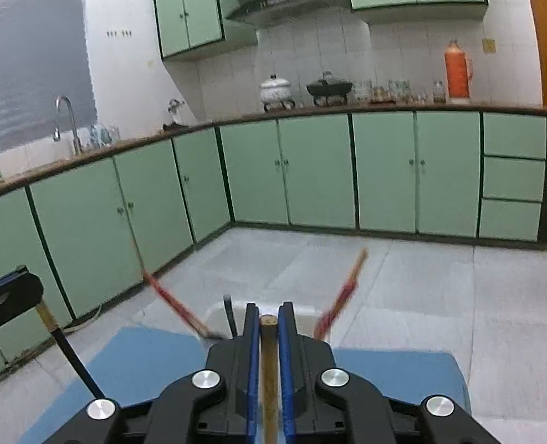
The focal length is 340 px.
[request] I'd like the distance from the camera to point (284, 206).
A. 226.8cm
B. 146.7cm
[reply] A
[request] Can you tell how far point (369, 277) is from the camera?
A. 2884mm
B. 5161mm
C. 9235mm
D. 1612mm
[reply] D
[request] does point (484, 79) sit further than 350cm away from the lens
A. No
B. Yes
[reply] A
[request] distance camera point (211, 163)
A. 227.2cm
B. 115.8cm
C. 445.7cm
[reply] A
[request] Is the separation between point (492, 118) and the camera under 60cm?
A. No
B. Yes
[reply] A
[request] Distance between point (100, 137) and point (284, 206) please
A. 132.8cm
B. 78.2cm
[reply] A
